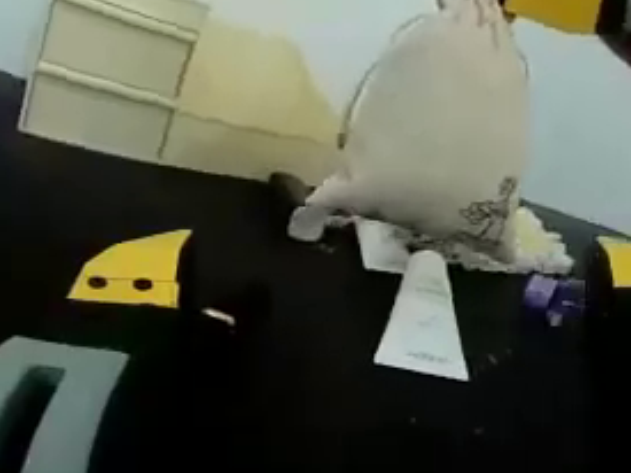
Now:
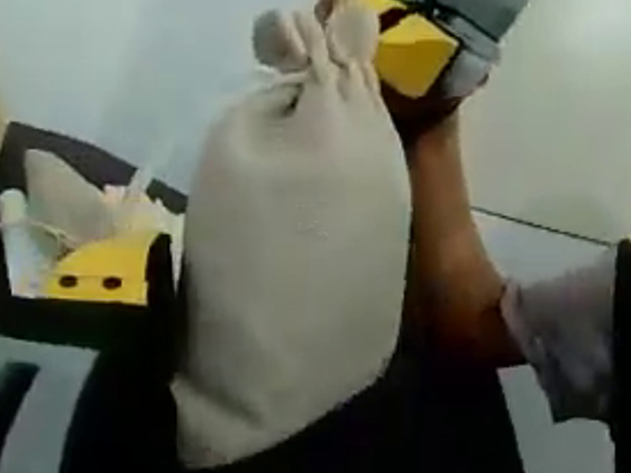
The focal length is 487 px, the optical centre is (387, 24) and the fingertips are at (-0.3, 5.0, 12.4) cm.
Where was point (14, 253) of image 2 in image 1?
[366, 239]
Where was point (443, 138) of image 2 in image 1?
out of view
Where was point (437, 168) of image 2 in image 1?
out of view
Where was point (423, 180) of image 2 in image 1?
out of view
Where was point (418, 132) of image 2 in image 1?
out of view
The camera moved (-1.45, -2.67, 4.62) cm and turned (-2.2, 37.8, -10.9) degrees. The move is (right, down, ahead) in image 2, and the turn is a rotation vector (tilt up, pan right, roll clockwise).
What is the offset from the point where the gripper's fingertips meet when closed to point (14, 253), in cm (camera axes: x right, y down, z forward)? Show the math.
In image 1: (366, 239)
Lens distortion: too large to triangulate
Depth ≈ 21.3 cm
Right of the camera ≈ -23.5 cm
Down from the camera ≈ 14.5 cm
From the fingertips = (right, down, depth) - fingertips = (-23.5, 14.5, 21.3) - (-0.3, 5.0, 12.4) = (-23.2, 9.5, 8.9) cm
Would closing now pinch that exact spot? no
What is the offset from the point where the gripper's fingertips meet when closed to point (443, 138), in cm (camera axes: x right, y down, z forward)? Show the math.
In image 1: out of view, so can't triangulate
Depth ≈ 33.2 cm
Right of the camera ≈ 3.9 cm
Down from the camera ≈ 8.0 cm
From the fingertips = (right, down, depth) - fingertips = (3.9, 8.0, 33.2) - (-0.3, 5.0, 12.4) = (4.2, 3.0, 20.8) cm
Would closing now pinch that exact spot? no
